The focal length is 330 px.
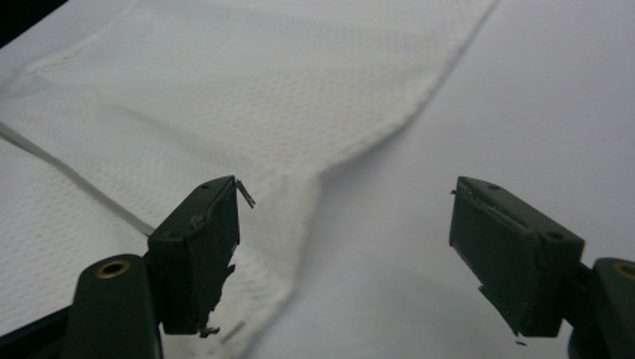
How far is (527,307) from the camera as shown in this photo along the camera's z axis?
0.07 metres

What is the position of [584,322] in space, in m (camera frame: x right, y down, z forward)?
(0.051, 0.027, 0.062)

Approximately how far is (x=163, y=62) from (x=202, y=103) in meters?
0.09

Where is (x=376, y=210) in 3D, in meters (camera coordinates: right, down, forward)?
(0.030, 0.016, 0.167)

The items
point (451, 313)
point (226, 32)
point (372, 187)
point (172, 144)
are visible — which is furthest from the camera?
point (226, 32)

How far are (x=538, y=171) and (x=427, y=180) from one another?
52 mm

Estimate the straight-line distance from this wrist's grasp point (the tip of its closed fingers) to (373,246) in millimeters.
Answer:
55

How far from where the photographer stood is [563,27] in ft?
0.66

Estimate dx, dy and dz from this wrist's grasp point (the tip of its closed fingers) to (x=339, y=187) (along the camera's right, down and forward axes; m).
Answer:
(0.003, -0.002, 0.067)

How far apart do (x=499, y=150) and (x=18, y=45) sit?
530 mm

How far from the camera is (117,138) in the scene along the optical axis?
255 millimetres

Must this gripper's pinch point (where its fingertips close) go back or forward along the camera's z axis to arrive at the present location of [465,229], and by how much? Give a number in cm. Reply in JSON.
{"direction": "back", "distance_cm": 2.1}

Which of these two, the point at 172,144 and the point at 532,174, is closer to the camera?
the point at 532,174

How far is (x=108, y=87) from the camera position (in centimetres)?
30.1

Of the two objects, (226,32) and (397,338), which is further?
(226,32)

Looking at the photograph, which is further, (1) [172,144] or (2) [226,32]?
(2) [226,32]

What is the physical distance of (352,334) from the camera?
139 mm

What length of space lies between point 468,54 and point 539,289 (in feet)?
0.60

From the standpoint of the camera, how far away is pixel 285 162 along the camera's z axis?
0.650 feet

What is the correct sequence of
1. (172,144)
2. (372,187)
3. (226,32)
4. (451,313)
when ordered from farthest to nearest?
(226,32)
(172,144)
(372,187)
(451,313)

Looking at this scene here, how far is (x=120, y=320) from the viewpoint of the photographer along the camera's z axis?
0.05m

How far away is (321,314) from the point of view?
146 millimetres

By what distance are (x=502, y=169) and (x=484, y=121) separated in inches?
1.25

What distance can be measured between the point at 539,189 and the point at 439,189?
0.04m

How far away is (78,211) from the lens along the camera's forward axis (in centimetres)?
22.0

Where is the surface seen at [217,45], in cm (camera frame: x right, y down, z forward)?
(-9.0, -12.1, 29.4)

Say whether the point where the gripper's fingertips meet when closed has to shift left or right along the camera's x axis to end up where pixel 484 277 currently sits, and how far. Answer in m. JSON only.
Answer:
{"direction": "right", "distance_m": 0.034}
